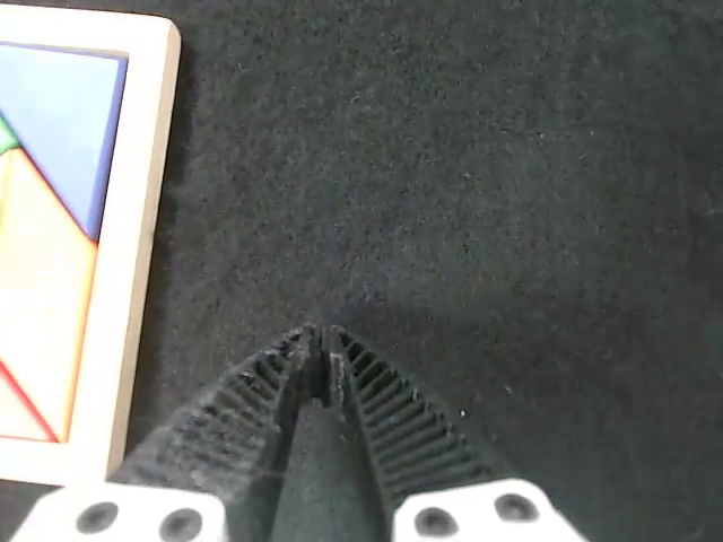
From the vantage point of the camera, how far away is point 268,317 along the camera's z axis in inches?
5.08

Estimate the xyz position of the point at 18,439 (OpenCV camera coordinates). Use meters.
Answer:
(-0.083, 0.044, 0.127)

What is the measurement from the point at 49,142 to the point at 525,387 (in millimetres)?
138

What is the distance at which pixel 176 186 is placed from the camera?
133 mm

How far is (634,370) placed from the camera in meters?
0.132

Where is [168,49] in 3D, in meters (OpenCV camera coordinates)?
(-0.047, -0.054, 0.131)

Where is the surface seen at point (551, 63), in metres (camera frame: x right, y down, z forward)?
(0.050, -0.050, 0.130)

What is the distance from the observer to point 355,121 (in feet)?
0.430

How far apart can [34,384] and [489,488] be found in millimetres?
112

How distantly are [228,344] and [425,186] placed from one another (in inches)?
2.50

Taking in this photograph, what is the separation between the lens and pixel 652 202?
0.132m

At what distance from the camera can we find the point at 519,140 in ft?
0.424

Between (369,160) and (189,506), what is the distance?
8.7 cm

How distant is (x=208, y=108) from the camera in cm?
13.3

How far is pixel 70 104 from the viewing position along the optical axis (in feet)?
0.438

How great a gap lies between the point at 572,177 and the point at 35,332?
0.140 metres

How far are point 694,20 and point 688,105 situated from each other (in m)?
0.023

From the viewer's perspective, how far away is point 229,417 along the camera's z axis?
0.310ft
